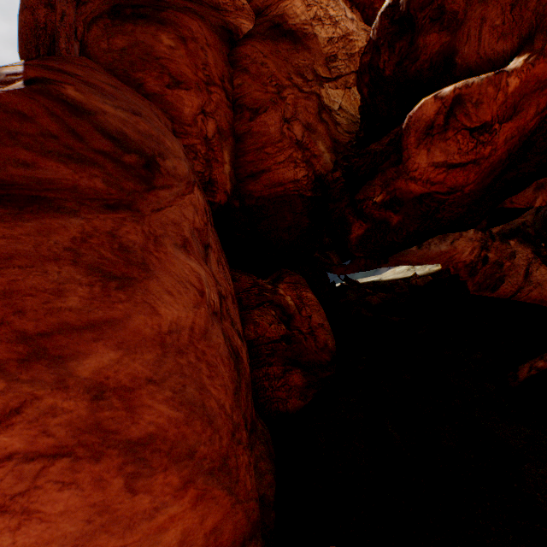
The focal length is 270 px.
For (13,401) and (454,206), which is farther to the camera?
(454,206)

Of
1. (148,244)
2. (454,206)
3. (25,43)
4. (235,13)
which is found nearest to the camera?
(148,244)

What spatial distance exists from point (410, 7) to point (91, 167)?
13.3 meters

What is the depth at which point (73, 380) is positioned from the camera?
5.90 metres

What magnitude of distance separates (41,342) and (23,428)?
5.39 ft

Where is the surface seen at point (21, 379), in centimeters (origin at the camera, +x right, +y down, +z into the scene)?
(-509, 215, 554)

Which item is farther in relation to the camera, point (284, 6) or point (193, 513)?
point (284, 6)

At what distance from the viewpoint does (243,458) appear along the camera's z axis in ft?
26.2

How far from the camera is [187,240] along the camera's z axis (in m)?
9.75

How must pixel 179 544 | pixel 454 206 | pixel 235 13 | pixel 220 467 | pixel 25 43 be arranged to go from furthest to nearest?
pixel 25 43 > pixel 235 13 > pixel 454 206 > pixel 220 467 > pixel 179 544

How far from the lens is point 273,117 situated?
15.6 m

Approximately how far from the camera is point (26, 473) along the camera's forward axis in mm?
5219

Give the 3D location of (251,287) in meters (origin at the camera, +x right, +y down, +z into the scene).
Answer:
(-1.21, 0.78, 15.18)

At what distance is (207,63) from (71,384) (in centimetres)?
1584

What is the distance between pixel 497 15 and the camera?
8453 mm

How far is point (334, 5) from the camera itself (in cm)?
1791

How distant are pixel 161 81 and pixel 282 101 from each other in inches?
253

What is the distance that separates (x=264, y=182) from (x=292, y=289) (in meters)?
6.72

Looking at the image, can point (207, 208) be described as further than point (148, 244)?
Yes

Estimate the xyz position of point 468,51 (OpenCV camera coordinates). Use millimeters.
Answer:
(6605, -7501, 9250)

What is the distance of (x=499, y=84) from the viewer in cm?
825

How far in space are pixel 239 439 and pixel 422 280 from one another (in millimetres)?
23957

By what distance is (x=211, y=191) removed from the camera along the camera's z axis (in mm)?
15789
